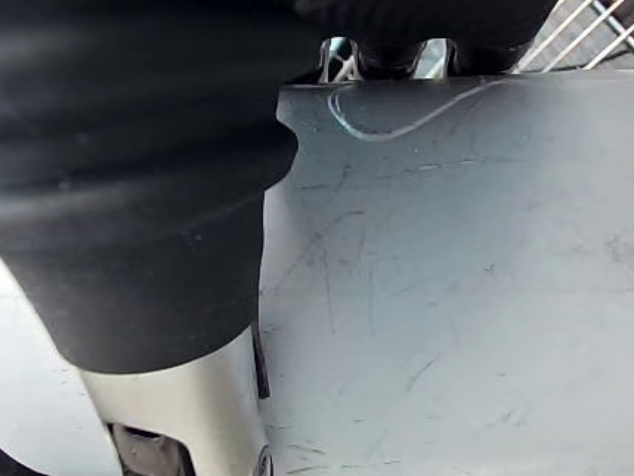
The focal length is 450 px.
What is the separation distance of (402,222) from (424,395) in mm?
31

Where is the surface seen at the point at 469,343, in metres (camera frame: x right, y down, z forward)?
(0.026, 0.018, 0.075)

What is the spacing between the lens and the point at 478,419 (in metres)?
0.08

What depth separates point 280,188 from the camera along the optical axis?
3.08 inches

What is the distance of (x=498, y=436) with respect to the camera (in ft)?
0.25

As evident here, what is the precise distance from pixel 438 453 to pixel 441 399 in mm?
11

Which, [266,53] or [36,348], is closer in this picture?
[266,53]

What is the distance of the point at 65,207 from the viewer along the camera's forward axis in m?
0.05

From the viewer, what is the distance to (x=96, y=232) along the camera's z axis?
51mm

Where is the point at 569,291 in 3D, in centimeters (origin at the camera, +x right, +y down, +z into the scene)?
(4.2, 0.9, 7.2)

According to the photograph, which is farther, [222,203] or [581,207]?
[581,207]

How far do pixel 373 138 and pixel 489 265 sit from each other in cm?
3.0

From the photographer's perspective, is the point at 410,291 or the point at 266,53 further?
the point at 410,291

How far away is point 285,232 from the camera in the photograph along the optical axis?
0.08 m

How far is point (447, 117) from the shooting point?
0.267 feet

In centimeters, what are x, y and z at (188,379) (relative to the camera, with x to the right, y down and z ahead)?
(-1.9, 2.0, 6.4)

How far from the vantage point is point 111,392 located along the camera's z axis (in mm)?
65

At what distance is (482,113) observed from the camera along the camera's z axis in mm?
81

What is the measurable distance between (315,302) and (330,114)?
3.5 centimetres

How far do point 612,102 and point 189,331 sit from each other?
80 millimetres
